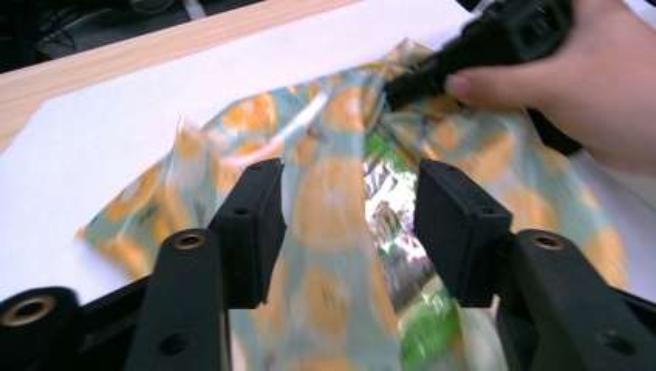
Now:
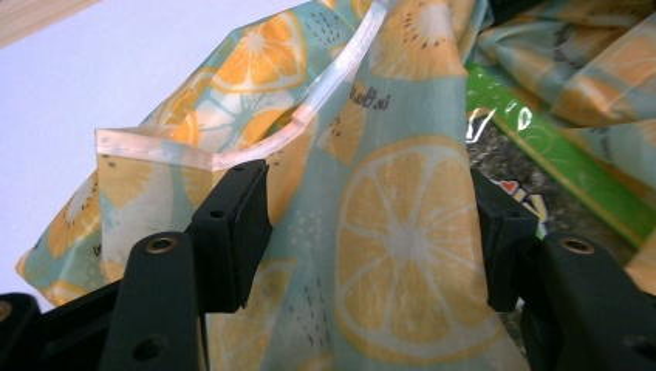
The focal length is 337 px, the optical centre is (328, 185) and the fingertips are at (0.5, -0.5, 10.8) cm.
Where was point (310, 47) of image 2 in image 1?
[279, 113]
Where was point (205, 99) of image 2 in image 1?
[216, 127]
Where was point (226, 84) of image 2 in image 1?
[230, 122]
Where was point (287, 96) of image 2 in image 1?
[263, 137]
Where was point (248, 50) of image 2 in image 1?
[244, 109]
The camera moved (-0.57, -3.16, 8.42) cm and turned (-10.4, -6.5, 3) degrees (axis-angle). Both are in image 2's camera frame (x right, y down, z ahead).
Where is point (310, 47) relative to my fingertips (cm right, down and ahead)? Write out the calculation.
In image 1: (279, 113)
Lens distortion: small
Corrected for the turn = (279, 113) rotated by (10.4, 6.5, -3) degrees = (310, 49)
Shift in y = 49 - 47 = 2 px, too small to triangulate
Depth ≈ 14.0 cm
Right of the camera = (x - centre x) × depth / focal length = (310 - 328) × 14.0 / 337 = -0.7 cm
Down from the camera = (y - centre y) × depth / focal length = (47 - 185) × 14.0 / 337 = -5.7 cm
Offset = (right, down, depth) - fingertips = (-0.7, -5.7, 14.0) - (0.5, -0.5, 10.8) = (-1.2, -5.2, 3.2) cm
Between the fingers? no
